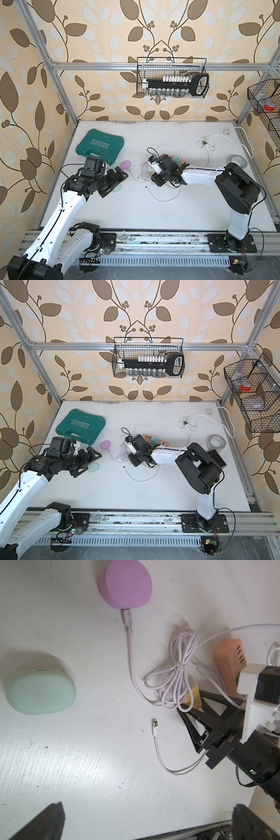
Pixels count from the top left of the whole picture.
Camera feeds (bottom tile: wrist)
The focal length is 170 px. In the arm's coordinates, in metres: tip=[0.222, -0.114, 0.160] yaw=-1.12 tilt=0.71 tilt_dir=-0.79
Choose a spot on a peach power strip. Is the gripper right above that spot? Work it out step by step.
Peach power strip: at (229, 654)
Spot straight below the gripper: (68, 734)
Error right in the image ≈ 0.276 m
Error up in the image ≈ 0.093 m
Image right, in the arm's axes = (cos(yaw), sin(yaw)) = (cos(-1.12), sin(-1.12)) = (0.436, -0.900)
Image up, in the arm's axes = (-sin(yaw), cos(yaw)) = (0.900, 0.436)
Move = error right × image right + error up × image up = 0.276 × (0.436, -0.900) + 0.093 × (0.900, 0.436) = (0.204, -0.208) m
New position = tip + move = (0.222, -0.114) + (0.204, -0.208) = (0.426, -0.322) m
Length of the move = √(0.204² + (-0.208)²) = 0.291 m
Lined up (within 0.02 m)? 0.291 ≥ 0.02, so no
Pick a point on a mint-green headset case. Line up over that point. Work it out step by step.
Mint-green headset case: at (40, 691)
Spot straight below the gripper: (68, 734)
Error right in the image ≈ -0.025 m
Error up in the image ≈ 0.053 m
Image right, in the arm's axes = (cos(yaw), sin(yaw)) = (cos(-1.12), sin(-1.12)) = (0.436, -0.900)
Image up, in the arm's axes = (-sin(yaw), cos(yaw)) = (0.900, 0.436)
Move = error right × image right + error up × image up = -0.025 × (0.436, -0.900) + 0.053 × (0.900, 0.436) = (0.037, 0.046) m
New position = tip + move = (0.222, -0.114) + (0.037, 0.046) = (0.259, -0.068) m
Length of the move = √(0.037² + 0.046²) = 0.059 m
Lined up before the move (within 0.02 m)? 0.059 ≥ 0.02, so no
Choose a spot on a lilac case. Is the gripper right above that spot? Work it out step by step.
Lilac case: at (127, 586)
Spot straight below the gripper: (68, 734)
Error right in the image ≈ 0.069 m
Error up in the image ≈ 0.151 m
Image right, in the arm's axes = (cos(yaw), sin(yaw)) = (cos(-1.12), sin(-1.12)) = (0.436, -0.900)
Image up, in the arm's axes = (-sin(yaw), cos(yaw)) = (0.900, 0.436)
Move = error right × image right + error up × image up = 0.069 × (0.436, -0.900) + 0.151 × (0.900, 0.436) = (0.166, 0.004) m
New position = tip + move = (0.222, -0.114) + (0.166, 0.004) = (0.388, -0.110) m
Length of the move = √(0.166² + 0.004²) = 0.166 m
Lined up (within 0.02 m)? 0.166 ≥ 0.02, so no
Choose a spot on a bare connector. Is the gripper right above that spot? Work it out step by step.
Bare connector: at (155, 724)
Spot straight below the gripper: (68, 734)
Error right in the image ≈ 0.132 m
Error up in the image ≈ -0.013 m (as if seen from straight overhead; perspective puts the point's pixel above the landing spot)
Image right, in the arm's axes = (cos(yaw), sin(yaw)) = (cos(-1.12), sin(-1.12)) = (0.436, -0.900)
Image up, in the arm's axes = (-sin(yaw), cos(yaw)) = (0.900, 0.436)
Move = error right × image right + error up × image up = 0.132 × (0.436, -0.900) + (-0.013) × (0.900, 0.436) = (0.046, -0.124) m
New position = tip + move = (0.222, -0.114) + (0.046, -0.124) = (0.268, -0.238) m
Length of the move = √(0.046² + (-0.124)²) = 0.132 m
Lined up (within 0.02 m)? 0.132 ≥ 0.02, so no
